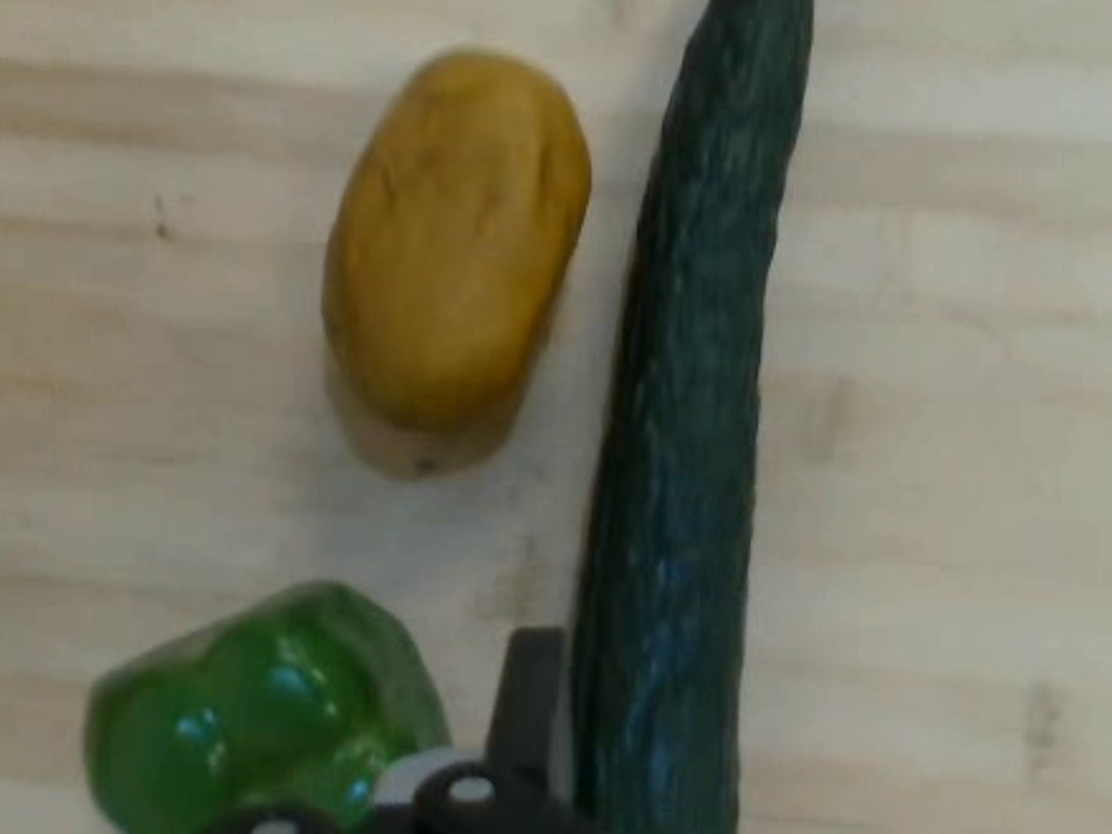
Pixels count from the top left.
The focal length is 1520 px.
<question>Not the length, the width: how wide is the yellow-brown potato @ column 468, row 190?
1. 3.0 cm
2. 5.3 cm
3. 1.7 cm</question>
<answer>2.</answer>
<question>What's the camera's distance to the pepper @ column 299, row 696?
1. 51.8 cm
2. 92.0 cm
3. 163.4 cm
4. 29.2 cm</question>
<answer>4.</answer>
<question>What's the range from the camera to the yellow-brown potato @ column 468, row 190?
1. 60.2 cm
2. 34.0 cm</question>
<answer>2.</answer>
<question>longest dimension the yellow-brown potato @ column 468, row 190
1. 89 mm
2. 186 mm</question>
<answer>1.</answer>
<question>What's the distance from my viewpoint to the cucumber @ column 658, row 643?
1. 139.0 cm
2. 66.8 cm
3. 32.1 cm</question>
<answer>3.</answer>
